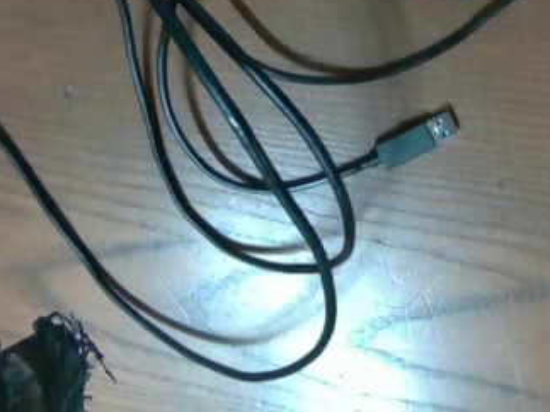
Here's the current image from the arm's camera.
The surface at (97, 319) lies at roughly 0.33m from the camera.
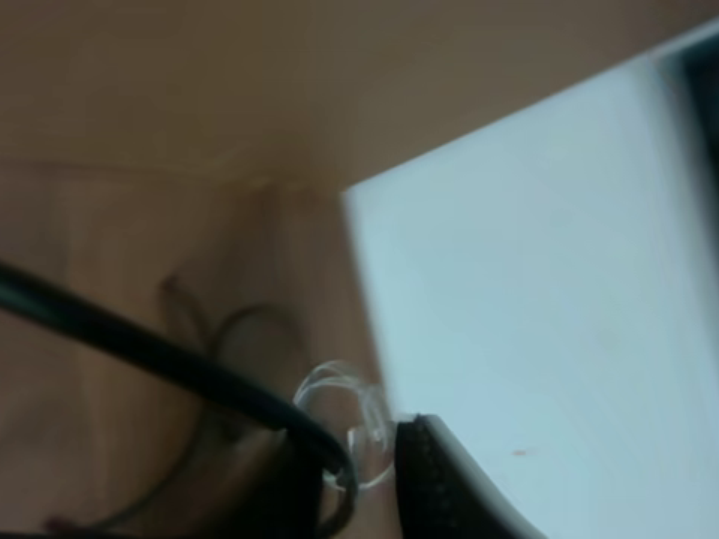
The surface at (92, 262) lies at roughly 0.41m from the camera.
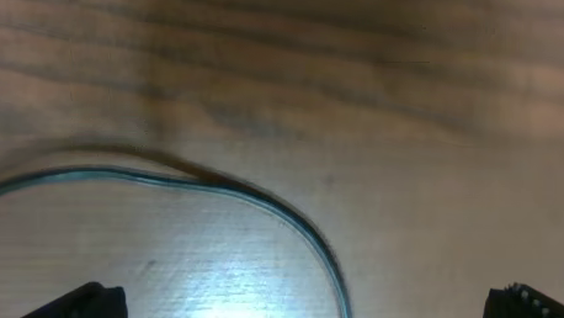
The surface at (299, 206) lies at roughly 0.16m from the camera.
